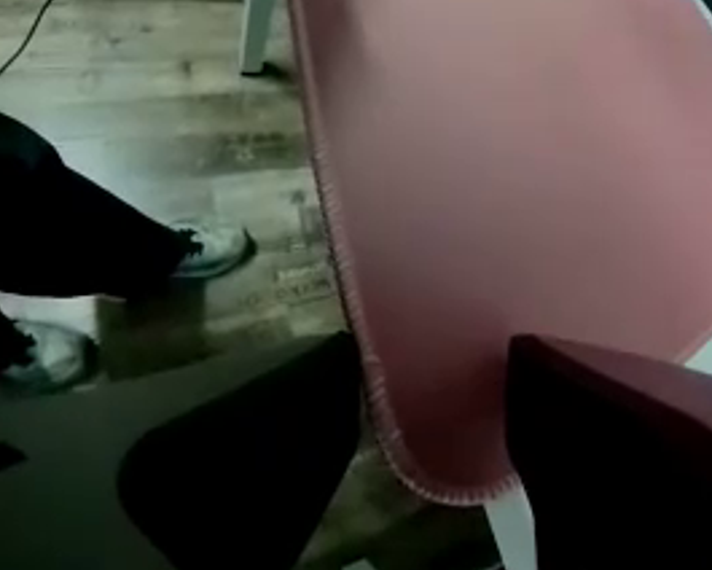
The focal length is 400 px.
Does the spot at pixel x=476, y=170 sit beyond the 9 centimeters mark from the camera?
Yes
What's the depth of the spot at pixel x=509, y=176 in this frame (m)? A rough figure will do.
0.12 meters
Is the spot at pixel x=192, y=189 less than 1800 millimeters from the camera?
Yes
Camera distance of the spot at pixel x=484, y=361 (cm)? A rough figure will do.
12 centimeters
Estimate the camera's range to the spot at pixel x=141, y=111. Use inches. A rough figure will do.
33 inches
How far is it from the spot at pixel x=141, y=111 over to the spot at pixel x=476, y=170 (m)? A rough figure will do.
0.95 meters
